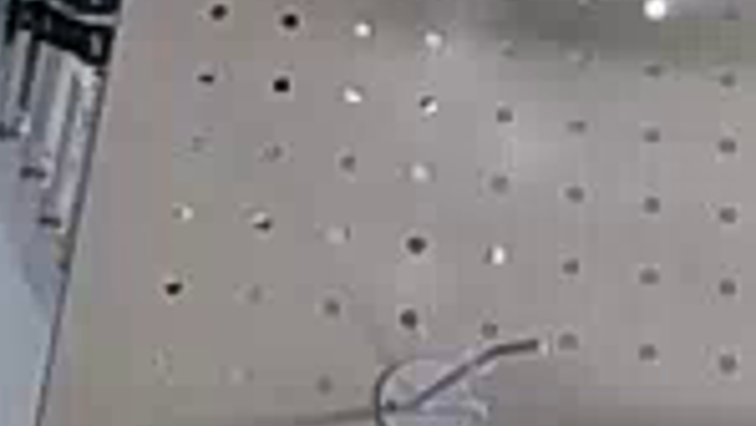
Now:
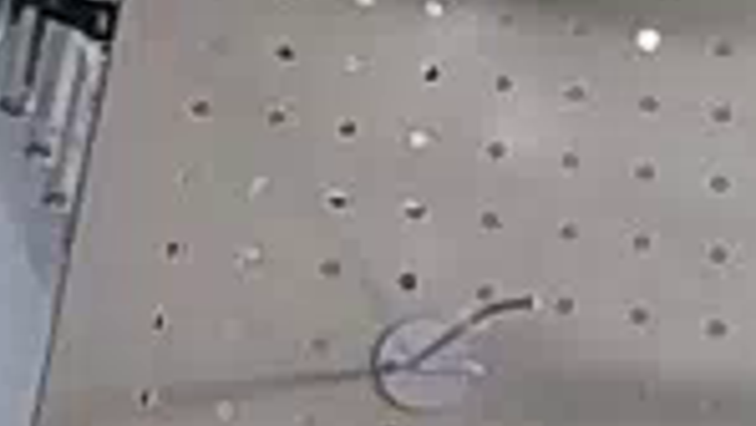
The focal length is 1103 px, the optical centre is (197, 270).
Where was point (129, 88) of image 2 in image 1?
[124, 124]
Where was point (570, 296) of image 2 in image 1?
[575, 333]
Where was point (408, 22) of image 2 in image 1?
[407, 53]
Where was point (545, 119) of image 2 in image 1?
[548, 150]
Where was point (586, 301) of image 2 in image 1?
[592, 338]
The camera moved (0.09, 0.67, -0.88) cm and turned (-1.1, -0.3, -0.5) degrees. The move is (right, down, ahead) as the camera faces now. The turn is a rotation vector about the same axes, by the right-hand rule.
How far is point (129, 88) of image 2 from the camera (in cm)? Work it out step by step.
Same point in image 1: (124, 124)
Lens distortion: small
With the camera's turn undone = (124, 124) rotated by (1.1, 0.3, 0.5) degrees = (131, 102)
Disparity in y = 102 - 88 = 14 px
Pixels from centre = 102 - 270 = -168 px
Depth = (focal length * move down - pixels from centre * move ahead) / disparity = (1103 * 0.67 - (-168) * (-0.88)) / 14 = (739.01 - 147.84) / 14 = 591.17 / 14 = 42.2 cm
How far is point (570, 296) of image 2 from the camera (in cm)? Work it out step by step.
Same point in image 1: (575, 333)
Lens distortion: small
With the camera's turn undone = (575, 333) rotated by (1.1, 0.3, 0.5) degrees = (581, 315)
Disparity in y = 315 - 296 = 19 px
Pixels from centre = 315 - 270 = 45 px
Depth = (focal length * move down - pixels from centre * move ahead) / disparity = (1103 * 0.67 - 45 * (-0.88)) / 19 = (739.01 - (-39.6)) / 19 = 778.61 / 19 = 41.0 cm
